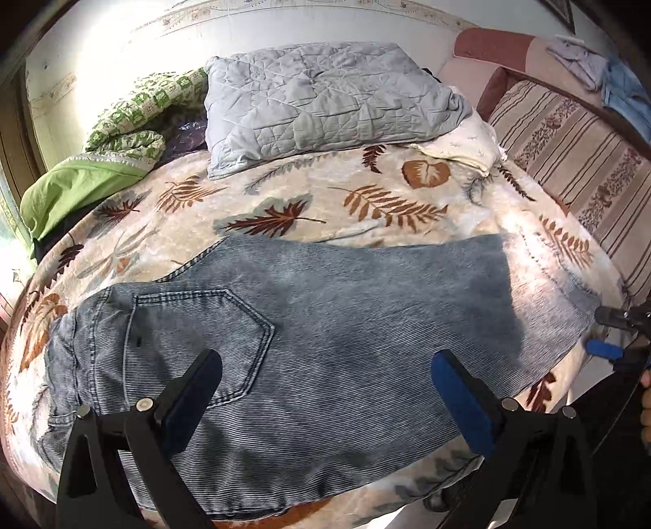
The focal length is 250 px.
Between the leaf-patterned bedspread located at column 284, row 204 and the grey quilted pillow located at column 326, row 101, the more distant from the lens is the grey quilted pillow.
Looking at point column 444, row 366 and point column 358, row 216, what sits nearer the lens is point column 444, row 366.
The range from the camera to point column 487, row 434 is 54 millimetres.
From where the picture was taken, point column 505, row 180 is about 440 millimetres away.
